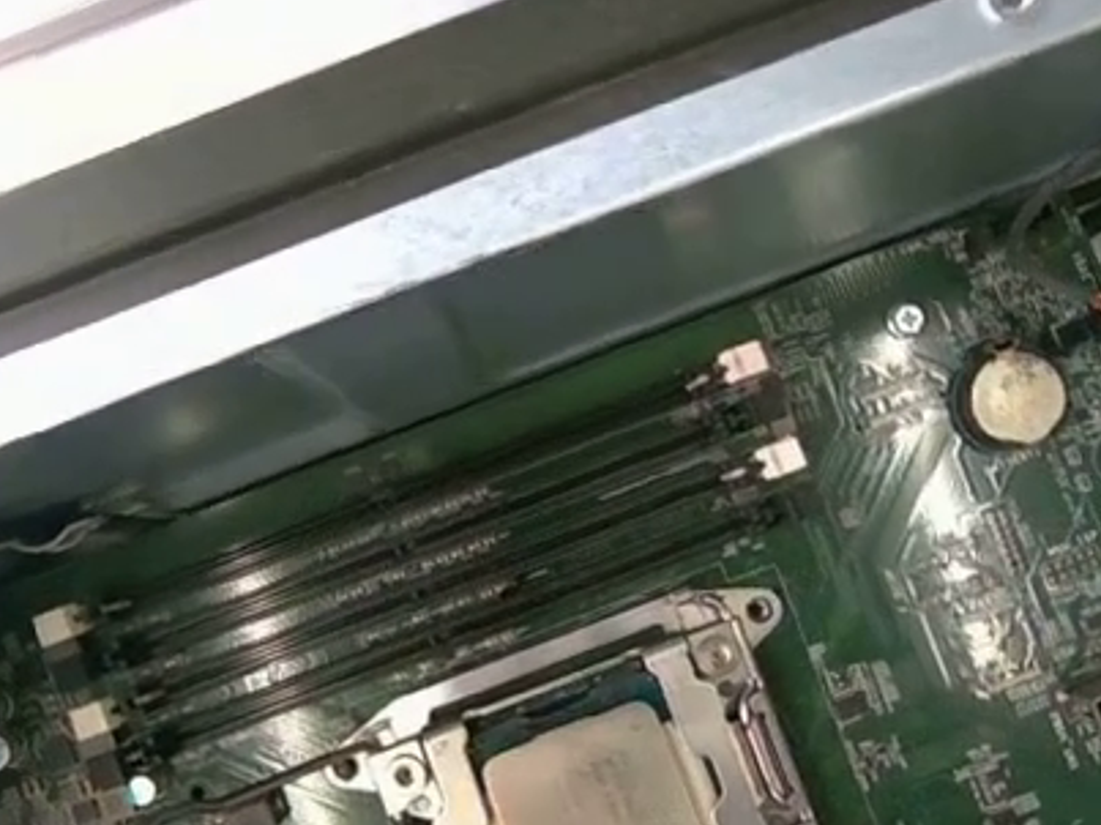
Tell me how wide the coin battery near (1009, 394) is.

0.024 m

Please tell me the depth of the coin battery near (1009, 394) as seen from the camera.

0.226 m

